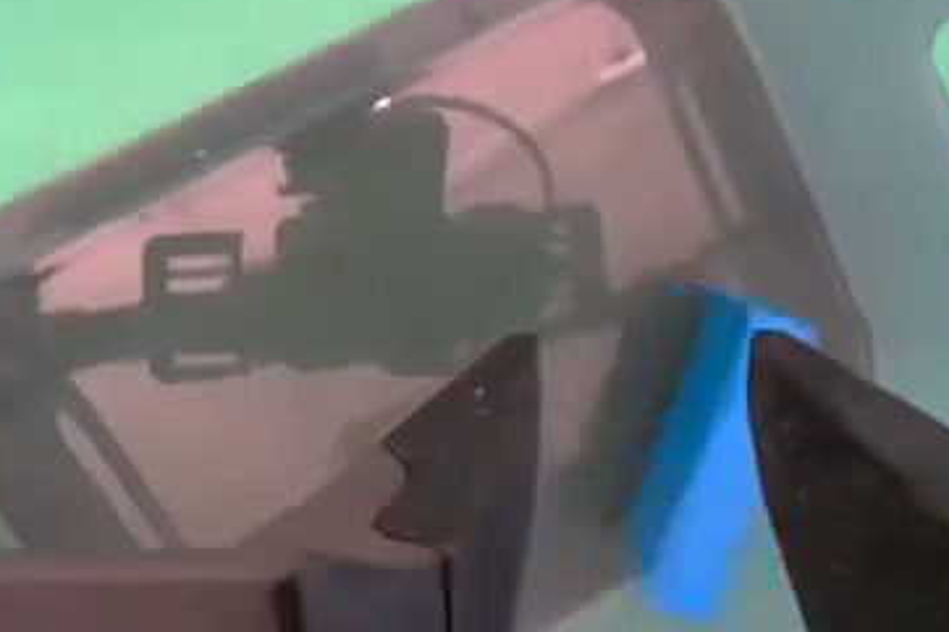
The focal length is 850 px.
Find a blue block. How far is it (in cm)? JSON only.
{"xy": [701, 494], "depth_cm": 17.0}
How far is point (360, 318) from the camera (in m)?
0.18
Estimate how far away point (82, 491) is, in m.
0.17
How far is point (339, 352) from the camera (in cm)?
17.9
